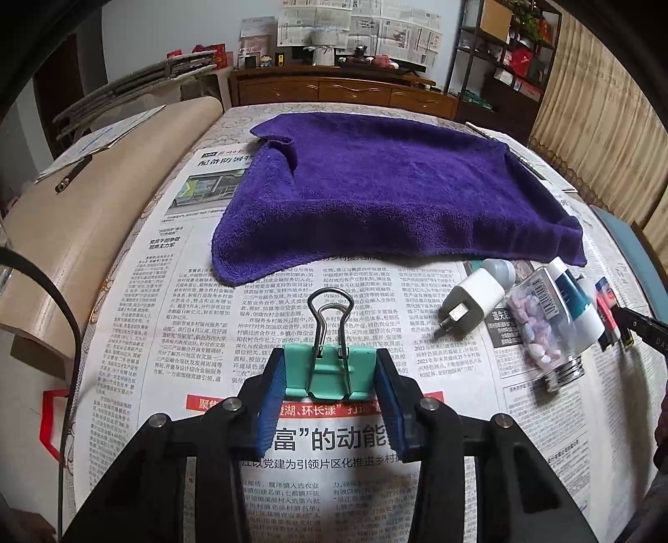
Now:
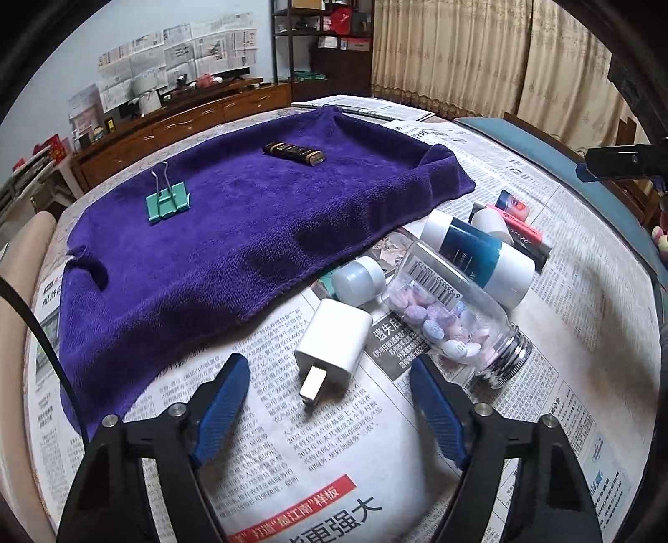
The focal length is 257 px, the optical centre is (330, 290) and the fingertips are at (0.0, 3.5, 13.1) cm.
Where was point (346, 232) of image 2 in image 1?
[500, 240]
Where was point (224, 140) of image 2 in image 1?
[417, 126]
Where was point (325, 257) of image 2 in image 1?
[481, 248]
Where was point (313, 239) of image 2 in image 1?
[482, 231]
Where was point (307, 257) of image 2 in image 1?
[472, 241]
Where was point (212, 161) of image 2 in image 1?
[400, 137]
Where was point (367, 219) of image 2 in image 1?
[515, 240]
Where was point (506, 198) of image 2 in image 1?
[603, 284]
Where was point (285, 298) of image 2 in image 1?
[445, 259]
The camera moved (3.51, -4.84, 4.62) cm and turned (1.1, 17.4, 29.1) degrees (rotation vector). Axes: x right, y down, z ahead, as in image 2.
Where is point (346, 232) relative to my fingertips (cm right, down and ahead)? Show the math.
Same point in image 1: (500, 240)
Lens distortion: too large to triangulate
Depth by eye ≈ 14.9 cm
Right of the camera = (x - centre x) × depth / focal length = (346 - 330) × 14.9 / 257 = 0.9 cm
Down from the camera = (y - centre y) × depth / focal length = (232 - 290) × 14.9 / 257 = -3.4 cm
From the fingertips = (right, down, depth) - fingertips = (0.9, -3.4, 14.9) - (0.0, 3.5, 13.1) = (0.9, -6.9, 1.8) cm
Between the fingers? no
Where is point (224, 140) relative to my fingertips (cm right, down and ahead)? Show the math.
Same point in image 1: (417, 126)
Lens distortion: too large to triangulate
Depth by eye ≈ 24.0 cm
Right of the camera ≈ -12.0 cm
Down from the camera ≈ -17.2 cm
From the fingertips = (right, down, depth) - fingertips = (-12.0, -17.2, 24.0) - (0.0, 3.5, 13.1) = (-12.0, -20.7, 10.9) cm
Between the fingers? no
